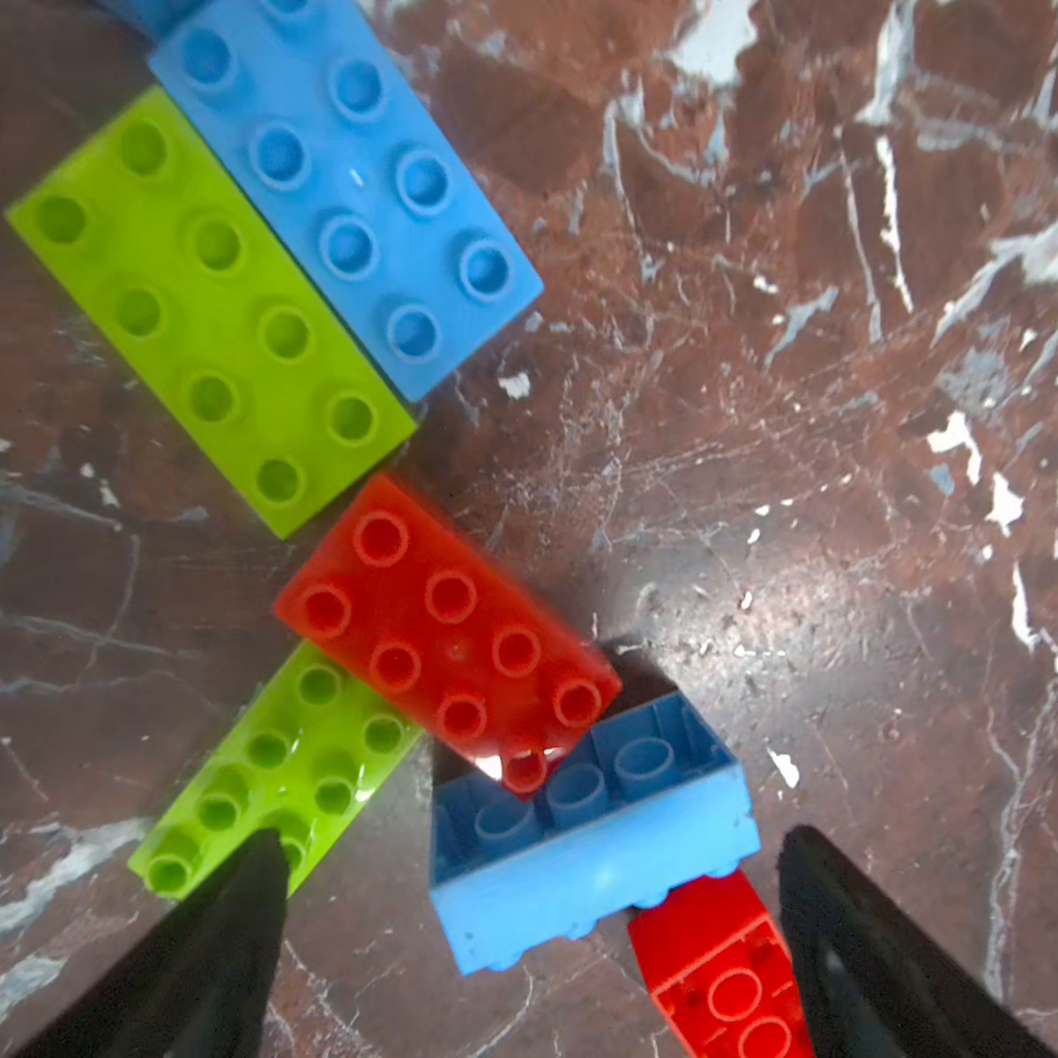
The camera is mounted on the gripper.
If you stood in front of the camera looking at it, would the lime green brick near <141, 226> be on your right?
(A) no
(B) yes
B
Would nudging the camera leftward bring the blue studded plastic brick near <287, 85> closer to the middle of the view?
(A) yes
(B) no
A
